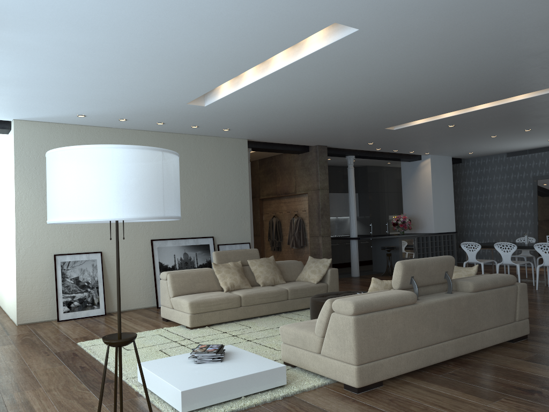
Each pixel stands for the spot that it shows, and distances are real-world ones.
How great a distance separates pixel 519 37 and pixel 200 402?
428 cm

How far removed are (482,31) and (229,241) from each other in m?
5.79

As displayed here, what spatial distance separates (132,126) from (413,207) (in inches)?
320

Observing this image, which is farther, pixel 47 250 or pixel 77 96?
pixel 47 250

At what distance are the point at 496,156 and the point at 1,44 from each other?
12.1 meters

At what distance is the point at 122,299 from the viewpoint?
7.72 m

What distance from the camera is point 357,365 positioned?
143 inches

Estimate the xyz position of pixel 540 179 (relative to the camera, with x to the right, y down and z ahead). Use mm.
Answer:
(6676, -667, 11948)

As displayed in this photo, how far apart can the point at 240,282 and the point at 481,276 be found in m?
3.29

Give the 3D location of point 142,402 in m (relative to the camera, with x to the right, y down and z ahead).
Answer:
(-1.00, 1.49, 3.60)

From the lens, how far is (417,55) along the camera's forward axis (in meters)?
4.91

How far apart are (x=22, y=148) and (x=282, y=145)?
196 inches

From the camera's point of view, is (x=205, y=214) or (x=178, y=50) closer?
(x=178, y=50)

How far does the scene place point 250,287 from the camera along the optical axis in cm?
693

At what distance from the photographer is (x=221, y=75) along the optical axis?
17.4ft

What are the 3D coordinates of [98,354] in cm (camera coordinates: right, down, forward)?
(-185, 156, 500)

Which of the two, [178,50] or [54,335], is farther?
[54,335]

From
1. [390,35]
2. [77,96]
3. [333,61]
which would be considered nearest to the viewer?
[390,35]

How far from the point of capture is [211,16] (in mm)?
3814

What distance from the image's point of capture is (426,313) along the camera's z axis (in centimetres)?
409

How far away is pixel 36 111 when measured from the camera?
6592 millimetres

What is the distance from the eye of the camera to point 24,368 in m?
4.63

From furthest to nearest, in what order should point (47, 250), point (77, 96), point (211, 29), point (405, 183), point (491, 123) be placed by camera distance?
point (405, 183)
point (491, 123)
point (47, 250)
point (77, 96)
point (211, 29)
